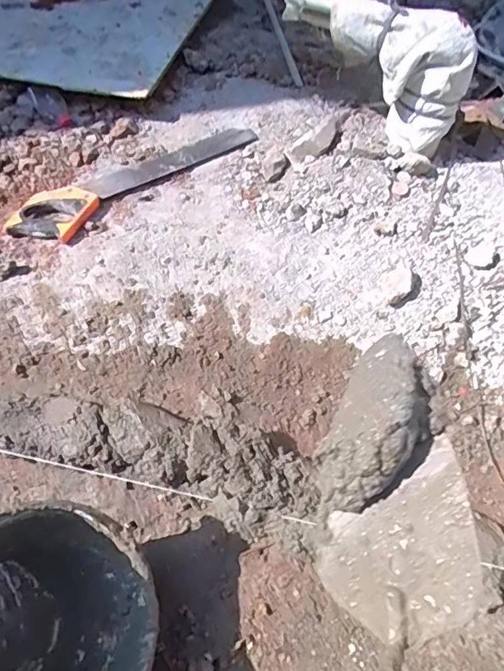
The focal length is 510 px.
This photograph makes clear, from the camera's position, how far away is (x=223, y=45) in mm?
1299

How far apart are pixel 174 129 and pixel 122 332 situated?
1.658 feet

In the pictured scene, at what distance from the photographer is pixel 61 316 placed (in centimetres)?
87.1

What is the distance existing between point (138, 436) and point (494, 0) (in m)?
1.576

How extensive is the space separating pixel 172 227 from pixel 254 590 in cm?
64.0

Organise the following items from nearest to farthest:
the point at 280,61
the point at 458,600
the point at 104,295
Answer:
the point at 458,600 < the point at 104,295 < the point at 280,61

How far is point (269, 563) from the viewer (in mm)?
702

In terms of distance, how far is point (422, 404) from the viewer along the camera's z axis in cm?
26.2

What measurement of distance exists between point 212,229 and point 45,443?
48.9 centimetres

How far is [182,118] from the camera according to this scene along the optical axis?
44.62 inches

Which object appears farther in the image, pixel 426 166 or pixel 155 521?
pixel 426 166

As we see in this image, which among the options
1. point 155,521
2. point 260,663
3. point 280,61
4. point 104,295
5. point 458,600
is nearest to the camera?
point 458,600

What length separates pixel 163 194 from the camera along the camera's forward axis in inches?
40.24

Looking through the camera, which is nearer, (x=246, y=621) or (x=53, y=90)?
(x=246, y=621)

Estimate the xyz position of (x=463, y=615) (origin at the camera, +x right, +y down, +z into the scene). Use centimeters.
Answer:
(10.8, 14.3, 25.8)

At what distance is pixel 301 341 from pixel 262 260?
6.77 inches

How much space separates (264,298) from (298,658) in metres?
0.554

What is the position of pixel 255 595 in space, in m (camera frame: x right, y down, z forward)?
(0.005, 0.354, 0.685)

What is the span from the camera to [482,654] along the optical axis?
65.3 centimetres

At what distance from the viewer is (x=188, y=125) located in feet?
3.669

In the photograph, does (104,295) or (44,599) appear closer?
(44,599)

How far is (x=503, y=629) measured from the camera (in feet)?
2.172

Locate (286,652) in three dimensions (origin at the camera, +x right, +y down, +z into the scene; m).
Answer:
(0.045, 0.416, 0.658)
